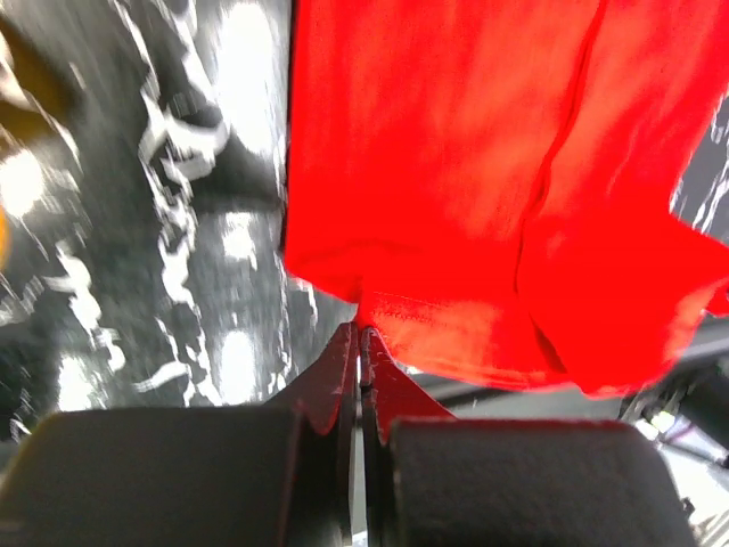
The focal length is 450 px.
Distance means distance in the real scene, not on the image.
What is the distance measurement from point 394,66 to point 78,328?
0.156 m

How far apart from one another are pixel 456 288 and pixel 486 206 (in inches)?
1.67

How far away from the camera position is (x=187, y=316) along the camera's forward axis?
0.609 ft

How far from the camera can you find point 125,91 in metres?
0.135

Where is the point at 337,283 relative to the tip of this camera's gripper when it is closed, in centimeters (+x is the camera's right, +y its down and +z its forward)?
(-1.1, -1.7, 4.7)

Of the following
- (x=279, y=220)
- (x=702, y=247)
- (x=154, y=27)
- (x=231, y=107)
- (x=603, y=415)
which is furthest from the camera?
(x=603, y=415)

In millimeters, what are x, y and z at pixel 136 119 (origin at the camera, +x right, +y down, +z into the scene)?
(-73, -51, 140)

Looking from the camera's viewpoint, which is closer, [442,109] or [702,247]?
[442,109]

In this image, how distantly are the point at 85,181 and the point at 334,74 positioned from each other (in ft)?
0.298

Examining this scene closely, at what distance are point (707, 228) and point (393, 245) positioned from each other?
26.7 cm

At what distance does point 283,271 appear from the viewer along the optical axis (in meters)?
0.193

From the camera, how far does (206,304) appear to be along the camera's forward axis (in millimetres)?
186

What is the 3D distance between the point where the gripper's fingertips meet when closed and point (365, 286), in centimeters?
4.9

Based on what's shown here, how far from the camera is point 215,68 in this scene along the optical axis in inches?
5.59

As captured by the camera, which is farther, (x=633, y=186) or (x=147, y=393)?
(x=633, y=186)

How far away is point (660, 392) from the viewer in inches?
16.98

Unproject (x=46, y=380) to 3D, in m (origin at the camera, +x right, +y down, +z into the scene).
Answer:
(-0.127, 0.041, 0.174)

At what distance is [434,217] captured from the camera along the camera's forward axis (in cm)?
20.6

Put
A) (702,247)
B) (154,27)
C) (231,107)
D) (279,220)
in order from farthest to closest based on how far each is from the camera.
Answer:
(702,247), (279,220), (231,107), (154,27)

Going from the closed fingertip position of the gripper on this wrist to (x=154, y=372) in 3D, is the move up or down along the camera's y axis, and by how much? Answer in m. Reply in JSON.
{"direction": "down", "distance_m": 0.022}

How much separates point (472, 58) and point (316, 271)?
0.107 meters

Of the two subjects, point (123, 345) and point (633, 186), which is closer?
point (123, 345)

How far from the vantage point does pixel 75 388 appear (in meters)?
0.181

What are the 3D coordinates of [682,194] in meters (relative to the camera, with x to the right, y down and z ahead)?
(0.206, -0.054, 0.286)

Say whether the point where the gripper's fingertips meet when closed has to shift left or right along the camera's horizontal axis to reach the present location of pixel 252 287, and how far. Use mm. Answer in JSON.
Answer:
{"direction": "left", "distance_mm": 47}

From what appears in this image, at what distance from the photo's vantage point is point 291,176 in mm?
171

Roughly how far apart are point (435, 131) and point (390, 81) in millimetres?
30
